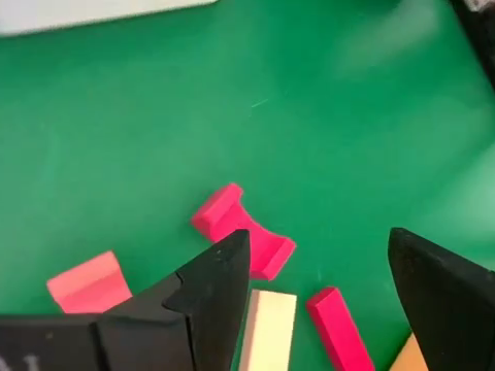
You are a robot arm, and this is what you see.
(1) To carry something from the pink arch-shaped wooden block located at x=260, y=245 over to the pink wedge-like block located at x=85, y=282, which direction in the camera image does the arm travel, left or right?
Solution: Left.
(2) If this photo were rotated 90 degrees counterclockwise, would the red bar located at x=338, y=329 be above or below the pink wedge-like block located at x=85, y=282?
Solution: Above.
(3) In a y-up frame laid over the photo, is the y component of the offset vector from the red bar located at x=338, y=329 toward the pink arch-shaped wooden block located at x=260, y=245 positive or negative?
Solution: Positive.
(4) If a detector's box slid from the pink arch-shaped wooden block located at x=260, y=245 onto the red bar located at x=338, y=329 by mistake, did it slide right or left?
Solution: Right.
